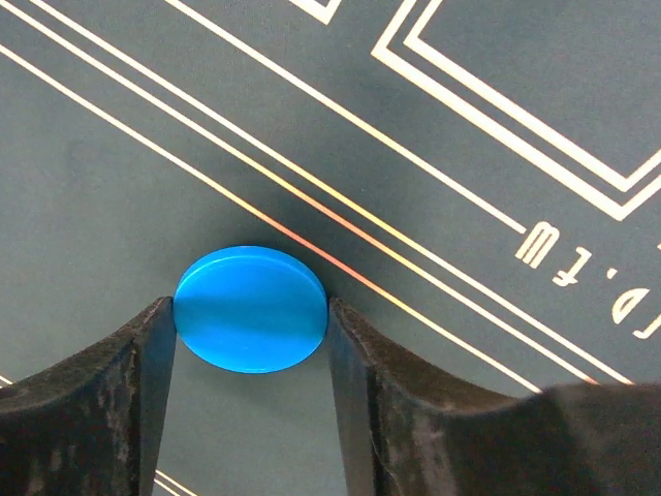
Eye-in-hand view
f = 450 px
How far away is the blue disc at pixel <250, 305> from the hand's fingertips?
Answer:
Looks like 9 mm.
